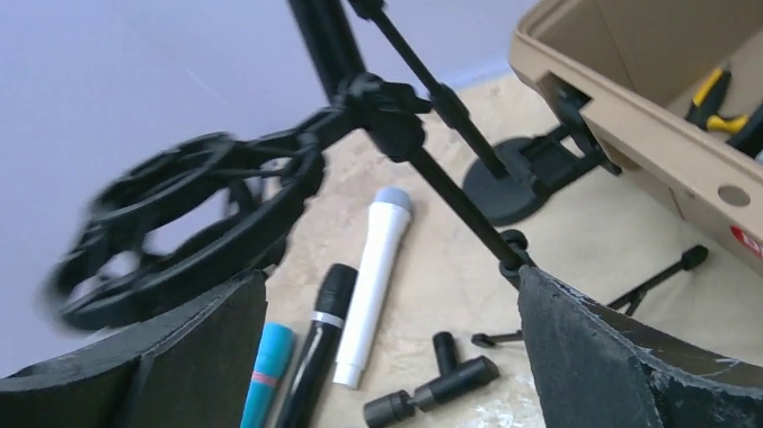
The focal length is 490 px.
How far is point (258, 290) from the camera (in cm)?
13.9
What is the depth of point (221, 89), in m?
0.881
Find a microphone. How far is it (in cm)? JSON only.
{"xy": [391, 207], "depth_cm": 57.0}
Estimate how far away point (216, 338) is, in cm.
10.6
